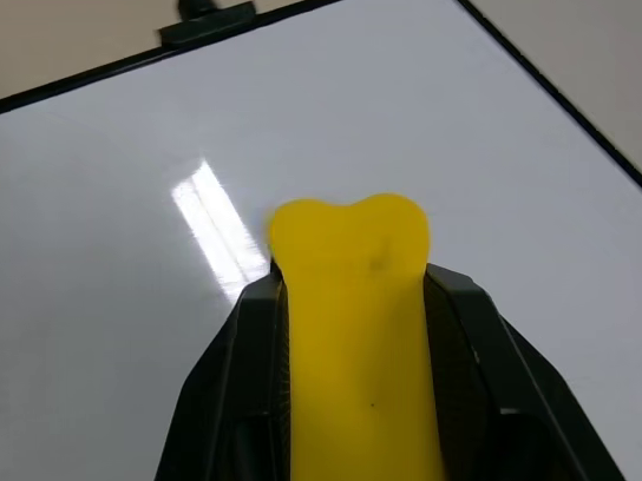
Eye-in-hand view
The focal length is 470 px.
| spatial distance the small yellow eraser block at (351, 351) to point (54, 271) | 71 mm. |
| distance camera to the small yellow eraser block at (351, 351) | 90 mm. |
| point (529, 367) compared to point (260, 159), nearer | Point (529, 367). |
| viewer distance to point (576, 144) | 130 mm. |
